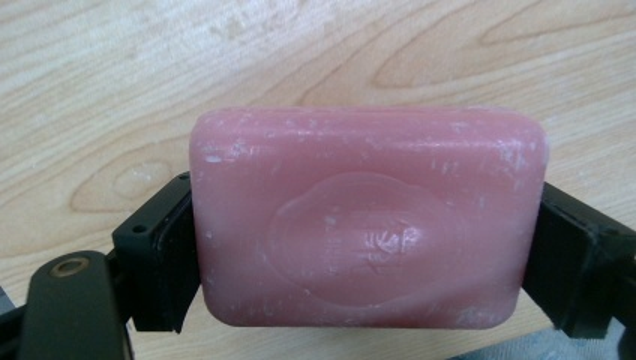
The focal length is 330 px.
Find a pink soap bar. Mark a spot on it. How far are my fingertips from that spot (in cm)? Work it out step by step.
Where the fingertips would meet: pixel (347, 186), depth ~ 11.2 cm
Pink soap bar: pixel (368, 206), depth ~ 6.5 cm
Ahead = object depth - fingertip depth = 6.5 - 11.2 = -4.7 cm
Right of the fingertips ~ 0.0 cm
Down from the fingertips ~ 0.3 cm
Total distance = sqrt(ahead**2 + right**2 + down**2) = sqrt((-4.7)**2 + 0.0**2 + 0.3**2) = 4.7 cm
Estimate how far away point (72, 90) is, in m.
0.116
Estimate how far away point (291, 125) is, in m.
0.062
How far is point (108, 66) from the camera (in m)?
0.114
